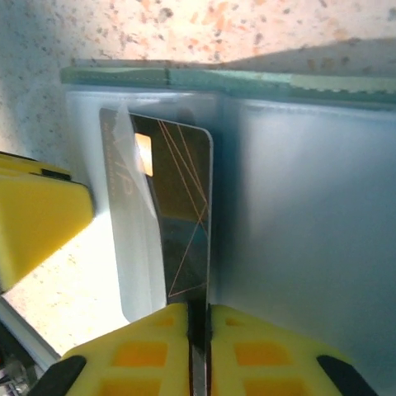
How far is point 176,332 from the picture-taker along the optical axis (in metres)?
0.072

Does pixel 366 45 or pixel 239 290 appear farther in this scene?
pixel 239 290

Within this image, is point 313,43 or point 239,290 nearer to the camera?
point 313,43

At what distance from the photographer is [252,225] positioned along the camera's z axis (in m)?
0.091

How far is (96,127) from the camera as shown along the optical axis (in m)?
0.124

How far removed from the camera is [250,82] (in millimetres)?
83

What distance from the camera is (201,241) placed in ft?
0.294

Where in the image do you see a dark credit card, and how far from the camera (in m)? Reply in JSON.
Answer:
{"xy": [176, 190], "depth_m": 0.093}

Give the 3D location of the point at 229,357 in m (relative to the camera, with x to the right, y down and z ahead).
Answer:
(0.006, 0.031, 0.062)

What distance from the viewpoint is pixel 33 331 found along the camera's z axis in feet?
0.961

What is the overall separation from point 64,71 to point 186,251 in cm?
9.7

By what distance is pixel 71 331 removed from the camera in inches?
8.73

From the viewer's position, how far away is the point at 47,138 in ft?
0.533

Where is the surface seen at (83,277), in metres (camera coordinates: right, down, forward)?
(-0.065, 0.045, 0.182)

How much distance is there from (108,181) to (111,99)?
0.031 meters

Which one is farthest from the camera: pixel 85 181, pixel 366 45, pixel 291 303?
pixel 85 181

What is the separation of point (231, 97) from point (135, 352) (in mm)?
66
